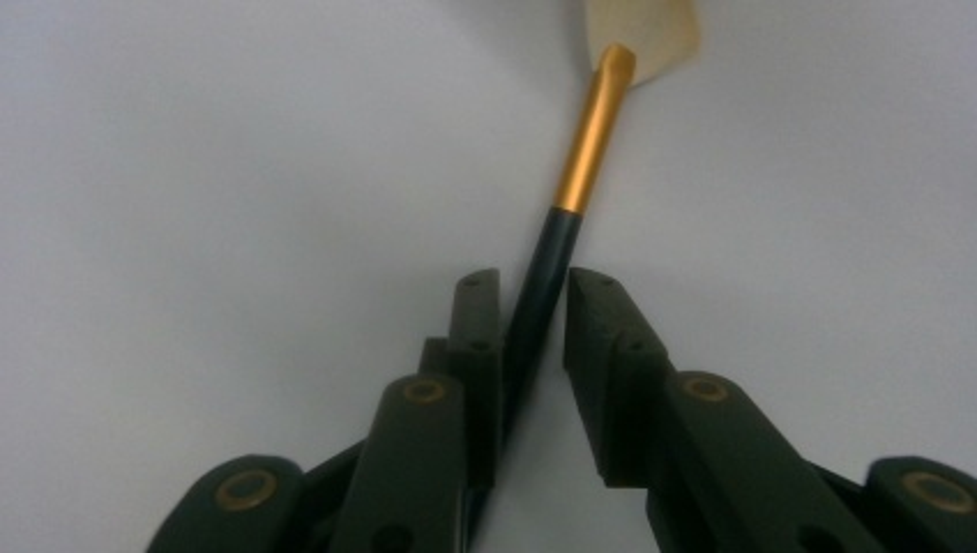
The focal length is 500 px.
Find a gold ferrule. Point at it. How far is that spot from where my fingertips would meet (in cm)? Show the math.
Where the fingertips would meet: pixel (527, 305), depth ≈ 11.2 cm
Gold ferrule: pixel (616, 70), depth ≈ 10.5 cm
Ahead = object depth − fingertip depth = 10.5 − 11.2 = -0.7 cm
Right of the fingertips ≈ 1.8 cm
Down from the fingertips ≈ -5.0 cm
Distance = √(ahead² + right² + down²) = √((-0.7)² + 1.8² + (-5.0)²) = 5.4 cm
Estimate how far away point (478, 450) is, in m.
0.07
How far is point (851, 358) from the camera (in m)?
0.11
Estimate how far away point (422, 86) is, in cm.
11.0
